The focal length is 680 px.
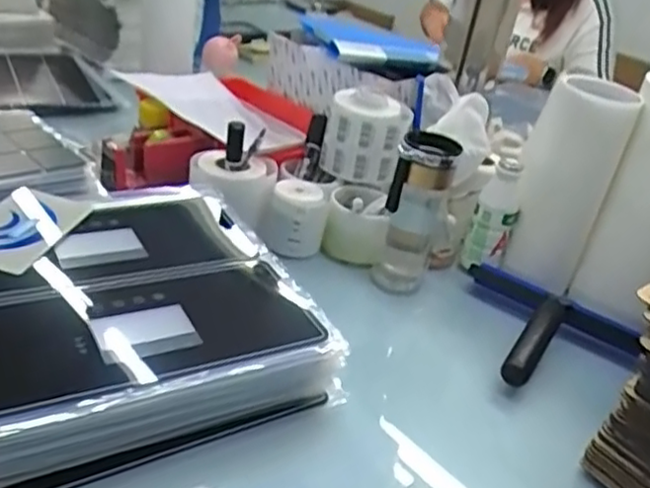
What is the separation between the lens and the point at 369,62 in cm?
95.4

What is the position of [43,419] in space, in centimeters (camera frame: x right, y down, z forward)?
(-18.9, 11.8, 45.6)

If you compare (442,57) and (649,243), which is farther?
(442,57)

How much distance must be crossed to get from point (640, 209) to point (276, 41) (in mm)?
579

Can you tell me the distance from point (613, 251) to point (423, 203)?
25.1 cm

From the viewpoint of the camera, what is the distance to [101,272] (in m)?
0.625

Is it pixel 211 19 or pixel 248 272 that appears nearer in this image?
pixel 248 272

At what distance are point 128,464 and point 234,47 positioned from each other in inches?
30.39

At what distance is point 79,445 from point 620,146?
2.092 ft

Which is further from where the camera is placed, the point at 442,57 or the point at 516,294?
the point at 442,57

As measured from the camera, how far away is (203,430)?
54.8 centimetres

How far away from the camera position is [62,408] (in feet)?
1.517

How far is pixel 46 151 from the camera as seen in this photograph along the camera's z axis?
83.0 cm

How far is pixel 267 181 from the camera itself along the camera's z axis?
810 mm

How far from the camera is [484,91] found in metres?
0.954

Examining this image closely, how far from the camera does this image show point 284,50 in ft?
3.461

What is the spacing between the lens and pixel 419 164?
727 millimetres

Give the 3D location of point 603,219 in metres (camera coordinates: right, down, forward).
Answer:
(0.330, -0.029, 0.805)

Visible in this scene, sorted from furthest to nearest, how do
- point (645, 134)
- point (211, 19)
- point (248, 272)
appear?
point (211, 19), point (645, 134), point (248, 272)

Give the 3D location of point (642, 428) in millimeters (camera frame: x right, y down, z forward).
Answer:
(270, 157, 579)

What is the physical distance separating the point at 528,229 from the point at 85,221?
517 millimetres

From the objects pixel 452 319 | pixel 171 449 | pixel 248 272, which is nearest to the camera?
pixel 171 449

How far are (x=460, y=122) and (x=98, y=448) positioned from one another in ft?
1.886
